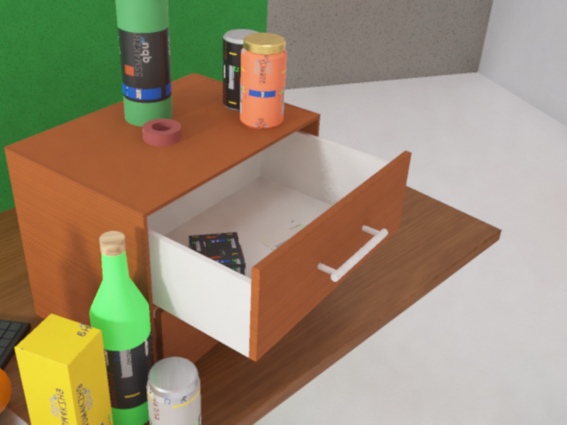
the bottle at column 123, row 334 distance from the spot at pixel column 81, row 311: 21.5 cm
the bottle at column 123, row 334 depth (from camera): 85.3 cm
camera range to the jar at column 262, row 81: 102.0 cm
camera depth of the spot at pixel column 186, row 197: 108.4 cm
